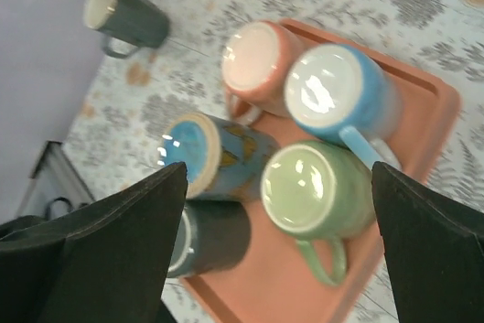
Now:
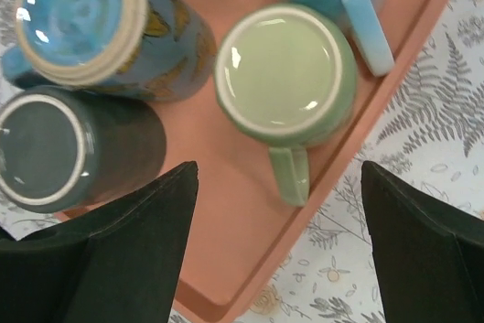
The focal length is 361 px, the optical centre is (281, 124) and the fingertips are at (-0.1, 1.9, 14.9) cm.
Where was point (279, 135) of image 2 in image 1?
[299, 232]
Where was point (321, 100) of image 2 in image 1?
[323, 206]
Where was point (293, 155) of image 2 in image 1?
[313, 246]
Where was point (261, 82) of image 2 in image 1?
[286, 195]
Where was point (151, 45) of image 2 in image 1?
[225, 171]
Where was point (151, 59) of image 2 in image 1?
[226, 180]
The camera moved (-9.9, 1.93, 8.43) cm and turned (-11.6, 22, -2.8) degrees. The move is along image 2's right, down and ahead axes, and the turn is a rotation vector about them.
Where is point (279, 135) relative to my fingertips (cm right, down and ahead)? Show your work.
Match in image 1: (299, 232)
Lens distortion: small
Corrected for the turn = (299, 232) rotated by (11.6, -22, 2.8) degrees = (154, 156)
Disparity in x = 154 − 279 = -125 px
Pixels from centre = 154 − 281 = -127 px
Depth = (focal length × move right − pixels from centre × move ahead) / disparity = (361 × (-9.9) − (-127) × 8.43) / (-125) = (-3573.9 − (-1070.61)) / (-125) = -2503.29 / (-125) = 20.0 cm
Right of the camera = (x − centre x) × depth / focal length = (279 − 281) × 20.0 / 361 = -0.1 cm
Down from the camera = (y − centre y) × depth / focal length = (135 − 124) × 20.0 / 361 = 0.6 cm
Offset = (right, down, depth) − fingertips = (-0.1, 0.6, 20.0) − (-0.1, 1.9, 14.9) = (0.0, -1.3, 5.1) cm
Would the fingertips close on that exact spot? no
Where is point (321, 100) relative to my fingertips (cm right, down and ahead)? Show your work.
Match in image 1: (323, 206)
Lens distortion: small
Corrected for the turn = (323, 206) rotated by (11.6, -22, 2.8) degrees = (180, 131)
Disparity in x = 180 − 321 = -141 px
Pixels from centre = 180 − 281 = -101 px
Depth = (focal length × move right − pixels from centre × move ahead) / disparity = (361 × (-9.9) − (-101) × 8.43) / (-141) = (-3573.9 − (-851.43)) / (-141) = -2722.47 / (-141) = 19.3 cm
Right of the camera = (x − centre x) × depth / focal length = (321 − 281) × 19.3 / 361 = 2.1 cm
Down from the camera = (y − centre y) × depth / focal length = (100 − 124) × 19.3 / 361 = -1.3 cm
Offset = (right, down, depth) − fingertips = (2.1, -1.3, 19.3) − (-0.1, 1.9, 14.9) = (2.2, -3.2, 4.4) cm
Would the fingertips close on that exact spot? no
